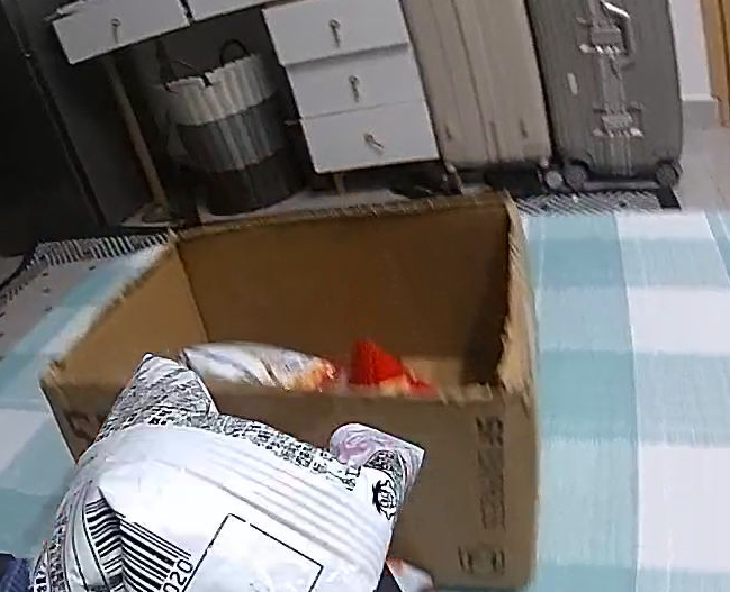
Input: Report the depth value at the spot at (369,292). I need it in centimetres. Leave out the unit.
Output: 37.7
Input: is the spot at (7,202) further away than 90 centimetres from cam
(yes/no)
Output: yes
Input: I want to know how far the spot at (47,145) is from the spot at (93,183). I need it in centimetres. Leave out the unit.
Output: 19.5
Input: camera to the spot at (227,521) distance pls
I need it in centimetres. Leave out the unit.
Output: 8.7
